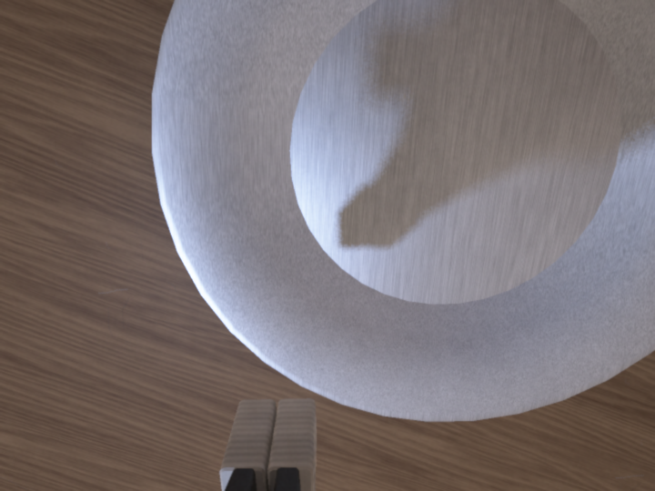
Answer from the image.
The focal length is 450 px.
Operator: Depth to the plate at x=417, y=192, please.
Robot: 19.0 cm
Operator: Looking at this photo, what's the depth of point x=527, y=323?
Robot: 20.3 cm
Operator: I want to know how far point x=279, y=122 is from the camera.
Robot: 18.1 cm
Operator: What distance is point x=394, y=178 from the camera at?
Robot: 18.9 cm
